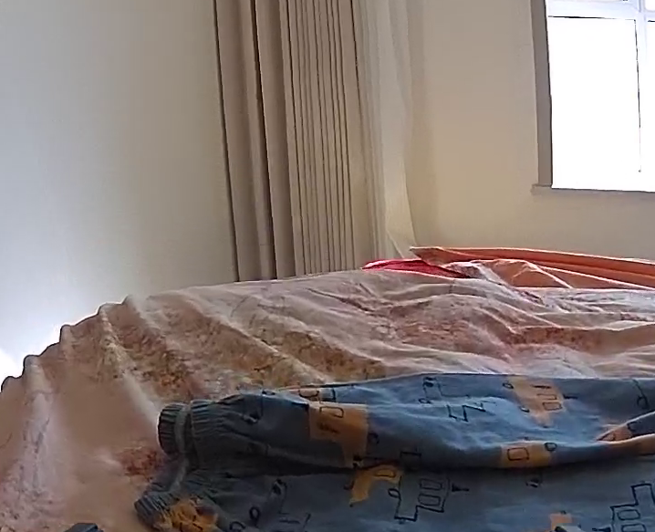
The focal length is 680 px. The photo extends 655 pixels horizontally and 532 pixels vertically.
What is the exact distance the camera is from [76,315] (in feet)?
6.311

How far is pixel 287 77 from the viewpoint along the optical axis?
112.18 inches

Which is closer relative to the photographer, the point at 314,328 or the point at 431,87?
the point at 314,328

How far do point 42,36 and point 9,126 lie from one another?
0.313 metres

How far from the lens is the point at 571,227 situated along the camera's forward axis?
2805 mm

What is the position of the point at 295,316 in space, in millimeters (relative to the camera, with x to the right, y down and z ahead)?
(-35, 54, 736)

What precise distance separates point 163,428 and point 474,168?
2.581m

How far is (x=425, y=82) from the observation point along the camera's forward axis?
9.445ft

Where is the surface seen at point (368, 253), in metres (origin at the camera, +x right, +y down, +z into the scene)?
(0.172, -0.055, 2.889)

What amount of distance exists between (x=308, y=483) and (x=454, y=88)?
8.615 ft

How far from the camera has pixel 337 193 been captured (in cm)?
288.0

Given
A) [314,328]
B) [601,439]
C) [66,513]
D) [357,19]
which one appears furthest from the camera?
[357,19]

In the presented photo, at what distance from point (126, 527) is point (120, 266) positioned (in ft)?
6.132

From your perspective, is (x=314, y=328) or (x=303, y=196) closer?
(x=314, y=328)

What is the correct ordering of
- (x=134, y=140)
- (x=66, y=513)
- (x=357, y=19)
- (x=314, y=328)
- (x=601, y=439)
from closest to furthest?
1. (x=66, y=513)
2. (x=601, y=439)
3. (x=314, y=328)
4. (x=134, y=140)
5. (x=357, y=19)

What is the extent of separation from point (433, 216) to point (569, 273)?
1475 millimetres

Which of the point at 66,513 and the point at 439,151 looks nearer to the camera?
the point at 66,513

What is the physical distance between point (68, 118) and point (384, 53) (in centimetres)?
139.1

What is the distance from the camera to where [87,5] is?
6.412 feet

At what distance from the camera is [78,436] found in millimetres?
513

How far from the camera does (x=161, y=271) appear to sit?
243.1 centimetres

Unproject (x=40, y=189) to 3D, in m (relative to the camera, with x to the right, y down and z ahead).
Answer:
(-0.794, -0.233, 1.771)

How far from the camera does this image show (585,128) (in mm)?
3355
